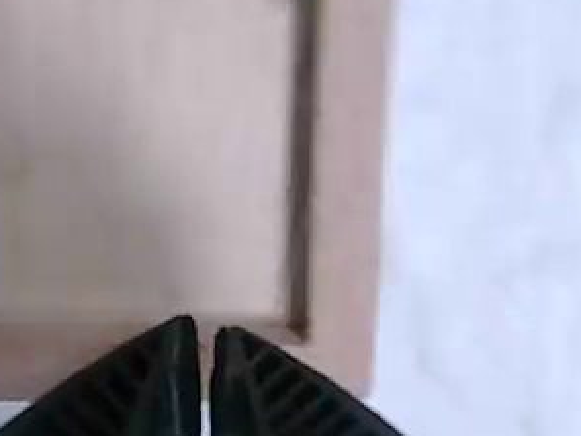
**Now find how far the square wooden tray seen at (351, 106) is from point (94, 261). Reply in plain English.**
Point (94, 261) and the square wooden tray seen at (351, 106) sit about 4.9 cm from each other.

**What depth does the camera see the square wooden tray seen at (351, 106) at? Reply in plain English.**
The square wooden tray seen at (351, 106) sits 12.9 cm from the camera.

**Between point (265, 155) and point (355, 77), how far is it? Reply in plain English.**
The segment joining point (355, 77) and point (265, 155) has a length of 2.0 cm.

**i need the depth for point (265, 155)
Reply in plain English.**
In this image, the depth of point (265, 155) is roughly 13.8 cm.

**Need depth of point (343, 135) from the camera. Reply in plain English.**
The distance from the camera to point (343, 135) comes out to 13.0 cm.

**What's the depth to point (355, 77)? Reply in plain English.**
Point (355, 77) appears at a camera distance of 12.7 cm.

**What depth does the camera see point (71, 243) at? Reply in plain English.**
From where the picture was taken, point (71, 243) is about 14.2 cm away.

